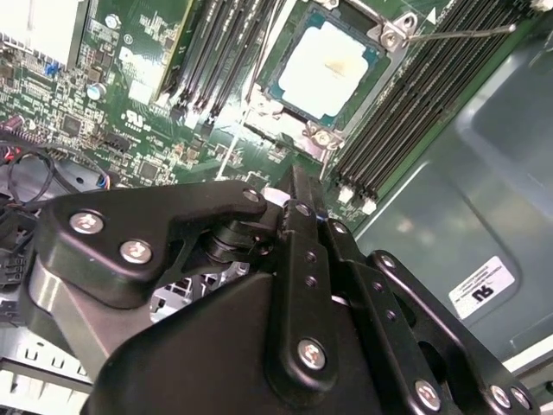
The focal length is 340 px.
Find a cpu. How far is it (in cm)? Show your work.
Position in the image: (327, 69)
Edges: (300, 108), (347, 35)
Apparent span = √((347 - 300)² + (108 - 35)²) = 87 px
Actual span ≈ 4.9 cm
Distance = focal length × actual span / apparent span = 340 × 4.9 / 87 = 19.1 cm
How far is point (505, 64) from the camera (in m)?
0.205
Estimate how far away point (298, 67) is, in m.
0.202
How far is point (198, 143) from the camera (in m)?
0.241
